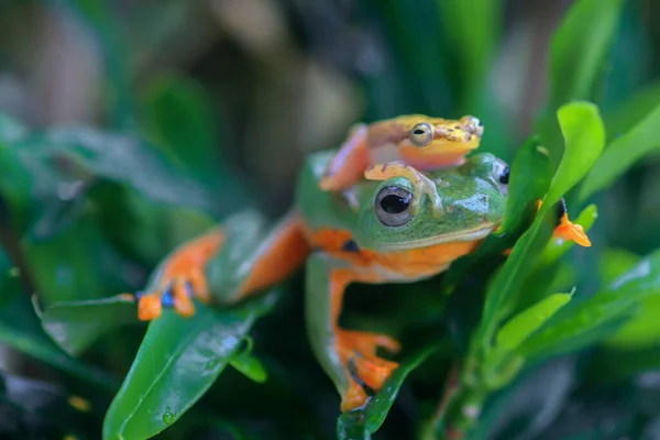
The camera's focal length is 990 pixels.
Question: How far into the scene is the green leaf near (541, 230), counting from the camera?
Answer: 0.182 m

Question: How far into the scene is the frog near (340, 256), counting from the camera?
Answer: 0.206 m

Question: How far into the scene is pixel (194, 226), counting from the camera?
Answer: 0.250 m

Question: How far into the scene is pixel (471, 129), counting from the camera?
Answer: 0.183 m

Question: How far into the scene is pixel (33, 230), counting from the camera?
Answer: 0.223 m

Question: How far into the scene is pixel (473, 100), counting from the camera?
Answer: 0.264 m

